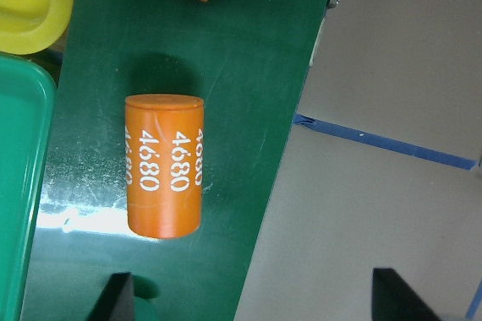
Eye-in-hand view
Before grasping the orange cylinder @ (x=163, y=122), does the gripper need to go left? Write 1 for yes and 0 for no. 1
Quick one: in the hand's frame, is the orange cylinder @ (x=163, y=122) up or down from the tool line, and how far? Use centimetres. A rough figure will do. Up: 6 centimetres.
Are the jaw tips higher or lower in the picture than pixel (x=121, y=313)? Higher.
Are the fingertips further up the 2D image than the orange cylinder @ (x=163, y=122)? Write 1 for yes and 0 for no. 0.
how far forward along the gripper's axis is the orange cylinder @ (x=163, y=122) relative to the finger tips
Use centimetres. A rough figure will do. 4 centimetres.
